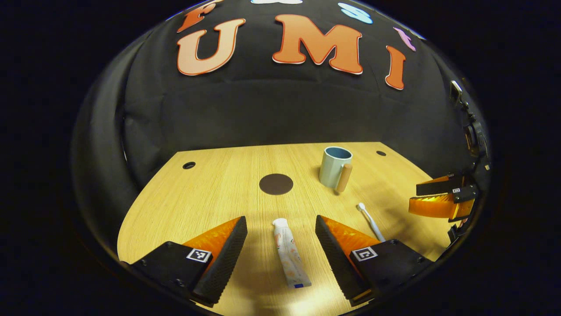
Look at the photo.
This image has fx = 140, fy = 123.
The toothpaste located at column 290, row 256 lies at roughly 17.6cm from the camera.
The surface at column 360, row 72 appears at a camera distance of 44.1cm.
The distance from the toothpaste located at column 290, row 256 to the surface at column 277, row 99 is 56.3cm.
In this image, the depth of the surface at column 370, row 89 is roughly 46.8cm.
